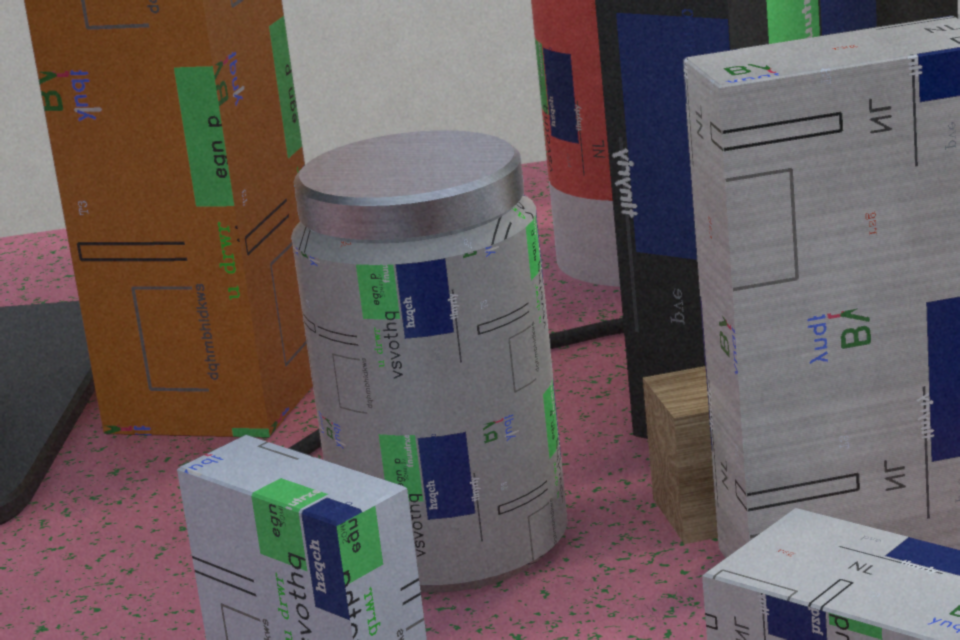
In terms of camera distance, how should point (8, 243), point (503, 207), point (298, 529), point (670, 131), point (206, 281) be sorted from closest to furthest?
1. point (298, 529)
2. point (503, 207)
3. point (670, 131)
4. point (206, 281)
5. point (8, 243)

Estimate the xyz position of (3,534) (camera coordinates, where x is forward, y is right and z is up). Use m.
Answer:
(0.787, -0.173, -0.078)

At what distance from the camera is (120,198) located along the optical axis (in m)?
0.820

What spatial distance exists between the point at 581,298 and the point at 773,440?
291mm

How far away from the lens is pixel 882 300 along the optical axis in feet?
2.155

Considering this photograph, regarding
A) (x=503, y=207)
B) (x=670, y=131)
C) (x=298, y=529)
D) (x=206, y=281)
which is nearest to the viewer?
(x=298, y=529)

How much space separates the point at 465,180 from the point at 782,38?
0.487 ft

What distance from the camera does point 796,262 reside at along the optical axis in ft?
2.123

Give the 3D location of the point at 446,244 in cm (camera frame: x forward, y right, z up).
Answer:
(66.6, -1.0, 2.3)

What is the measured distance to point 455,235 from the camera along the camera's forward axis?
66.8 centimetres

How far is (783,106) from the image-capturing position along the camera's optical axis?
2.065 ft

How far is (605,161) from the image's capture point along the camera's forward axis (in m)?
0.937

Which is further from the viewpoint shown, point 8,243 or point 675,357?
point 8,243

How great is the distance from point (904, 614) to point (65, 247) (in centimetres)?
61.3

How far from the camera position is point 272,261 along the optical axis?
2.768 feet

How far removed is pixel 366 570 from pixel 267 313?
0.854ft

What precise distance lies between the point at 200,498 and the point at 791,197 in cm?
19.4

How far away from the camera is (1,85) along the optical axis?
3.290 m

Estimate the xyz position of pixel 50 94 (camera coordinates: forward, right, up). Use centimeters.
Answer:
(81.1, -16.1, 8.4)

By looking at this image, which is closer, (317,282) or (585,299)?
(317,282)

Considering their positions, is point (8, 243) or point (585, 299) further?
point (8, 243)

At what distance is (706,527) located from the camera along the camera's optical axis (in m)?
0.724
